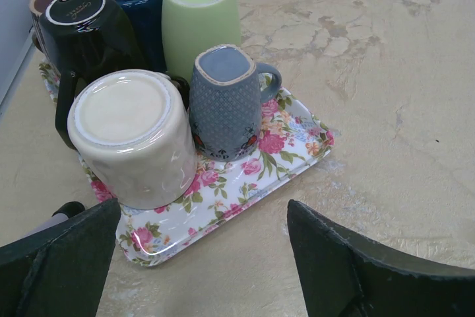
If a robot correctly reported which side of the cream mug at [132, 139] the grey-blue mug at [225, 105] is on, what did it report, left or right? right
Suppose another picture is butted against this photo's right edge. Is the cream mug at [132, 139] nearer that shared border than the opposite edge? no
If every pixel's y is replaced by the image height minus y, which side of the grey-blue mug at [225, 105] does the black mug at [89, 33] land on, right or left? left
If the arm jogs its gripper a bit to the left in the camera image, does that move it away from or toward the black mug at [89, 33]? toward
